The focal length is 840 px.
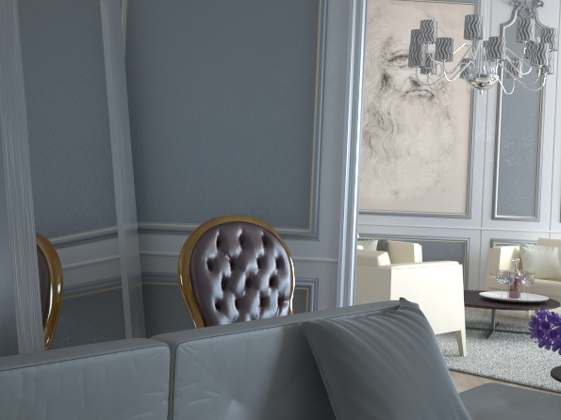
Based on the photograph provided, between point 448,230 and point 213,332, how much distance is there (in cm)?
562

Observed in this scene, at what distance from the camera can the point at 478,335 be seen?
5.47 meters

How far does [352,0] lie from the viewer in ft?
10.7

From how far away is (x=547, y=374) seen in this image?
4.35 metres

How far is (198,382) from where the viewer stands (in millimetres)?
1480

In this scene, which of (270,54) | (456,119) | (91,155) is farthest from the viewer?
(456,119)

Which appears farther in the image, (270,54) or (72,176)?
(270,54)

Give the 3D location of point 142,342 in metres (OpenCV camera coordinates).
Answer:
(-0.23, 0.22, 1.41)

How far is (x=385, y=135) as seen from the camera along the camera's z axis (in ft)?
22.7

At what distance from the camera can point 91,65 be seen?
9.01ft

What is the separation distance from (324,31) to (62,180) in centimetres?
137

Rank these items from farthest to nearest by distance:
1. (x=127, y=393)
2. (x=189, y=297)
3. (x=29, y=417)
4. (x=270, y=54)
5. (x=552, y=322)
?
(x=270, y=54), (x=189, y=297), (x=552, y=322), (x=127, y=393), (x=29, y=417)

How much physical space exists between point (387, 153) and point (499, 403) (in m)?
4.71

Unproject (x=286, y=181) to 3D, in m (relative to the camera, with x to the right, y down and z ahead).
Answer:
(0.02, -0.11, 3.30)

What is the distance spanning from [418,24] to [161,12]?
158 inches

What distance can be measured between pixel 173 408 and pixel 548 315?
4.66 feet

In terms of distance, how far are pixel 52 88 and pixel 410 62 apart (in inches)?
142

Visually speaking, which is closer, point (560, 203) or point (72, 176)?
point (72, 176)

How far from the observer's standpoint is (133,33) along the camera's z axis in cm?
329

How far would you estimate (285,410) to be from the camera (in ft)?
5.46

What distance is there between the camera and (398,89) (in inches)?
272

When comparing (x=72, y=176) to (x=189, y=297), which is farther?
(x=189, y=297)

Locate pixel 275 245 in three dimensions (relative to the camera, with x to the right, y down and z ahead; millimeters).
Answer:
(-16, 132, 3145)
